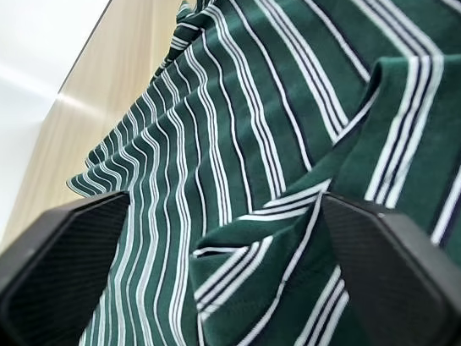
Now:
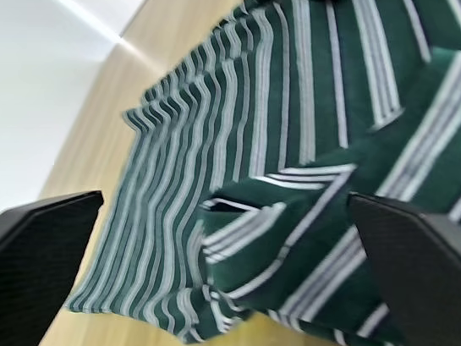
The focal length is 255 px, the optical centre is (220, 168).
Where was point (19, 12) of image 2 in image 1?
out of view
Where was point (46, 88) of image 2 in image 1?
out of view
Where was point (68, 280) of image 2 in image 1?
on the gripper
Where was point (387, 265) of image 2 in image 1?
on the gripper
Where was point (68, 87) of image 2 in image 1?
[9, 155]
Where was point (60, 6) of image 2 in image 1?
out of view
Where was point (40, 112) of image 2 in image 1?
out of view
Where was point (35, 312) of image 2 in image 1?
on the gripper
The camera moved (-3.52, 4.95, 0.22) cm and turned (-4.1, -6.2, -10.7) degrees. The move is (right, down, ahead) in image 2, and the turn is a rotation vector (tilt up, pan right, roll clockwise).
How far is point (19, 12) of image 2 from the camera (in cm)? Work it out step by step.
Match in image 1: out of view, so can't triangulate
Depth by eye ≈ 71.3 cm
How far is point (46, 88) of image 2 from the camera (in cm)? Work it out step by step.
Match in image 1: out of view, so can't triangulate
Depth by eye ≈ 72.8 cm
